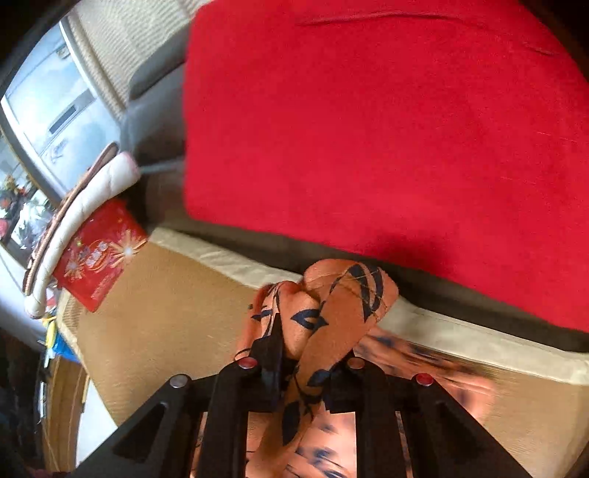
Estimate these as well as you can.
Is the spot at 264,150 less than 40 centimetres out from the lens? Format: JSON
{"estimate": true}
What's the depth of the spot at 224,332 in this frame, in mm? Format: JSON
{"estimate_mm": 303}
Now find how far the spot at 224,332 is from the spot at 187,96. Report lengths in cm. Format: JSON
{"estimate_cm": 43.5}
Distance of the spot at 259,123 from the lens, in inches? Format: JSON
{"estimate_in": 10.9}
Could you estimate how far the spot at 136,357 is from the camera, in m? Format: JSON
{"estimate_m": 0.315}
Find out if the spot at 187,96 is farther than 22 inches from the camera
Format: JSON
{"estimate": false}
